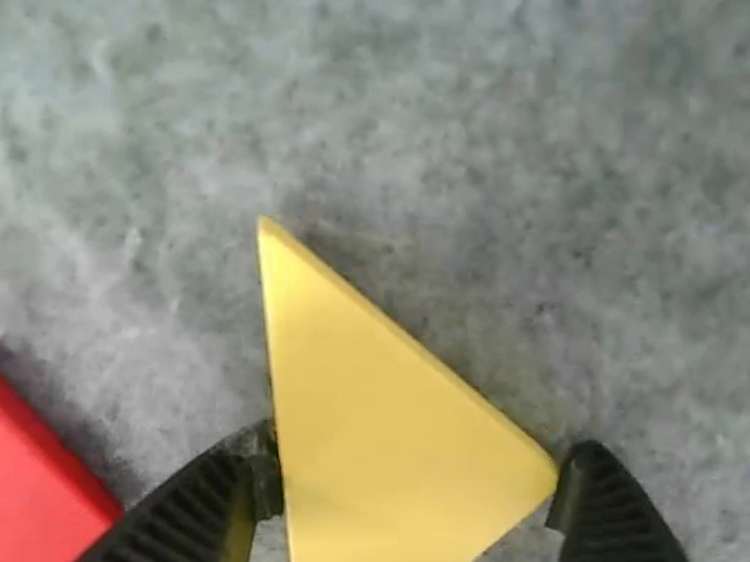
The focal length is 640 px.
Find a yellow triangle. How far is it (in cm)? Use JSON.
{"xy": [406, 474], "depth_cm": 10.9}
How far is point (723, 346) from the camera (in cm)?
10.5
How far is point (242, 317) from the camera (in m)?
0.105
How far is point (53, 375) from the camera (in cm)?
11.1
